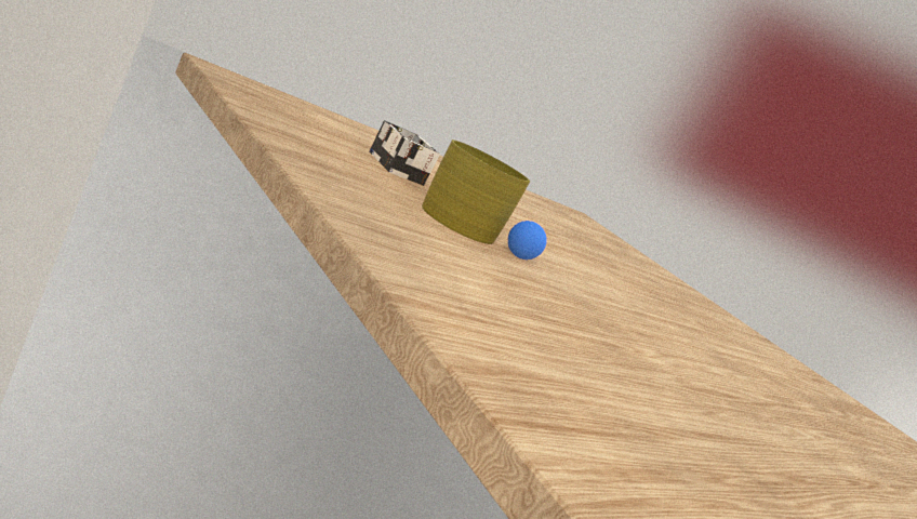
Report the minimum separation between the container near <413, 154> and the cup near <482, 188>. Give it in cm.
7.1 cm
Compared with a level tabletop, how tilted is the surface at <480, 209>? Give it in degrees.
87°
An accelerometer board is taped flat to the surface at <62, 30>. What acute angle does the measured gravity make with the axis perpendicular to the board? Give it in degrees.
90°
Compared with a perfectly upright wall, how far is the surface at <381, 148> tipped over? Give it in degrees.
0°
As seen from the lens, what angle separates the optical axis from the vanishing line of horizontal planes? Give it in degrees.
14°
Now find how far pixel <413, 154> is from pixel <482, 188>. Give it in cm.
15.6 cm
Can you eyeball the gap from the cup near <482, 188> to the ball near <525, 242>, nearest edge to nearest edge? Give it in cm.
0.7 cm
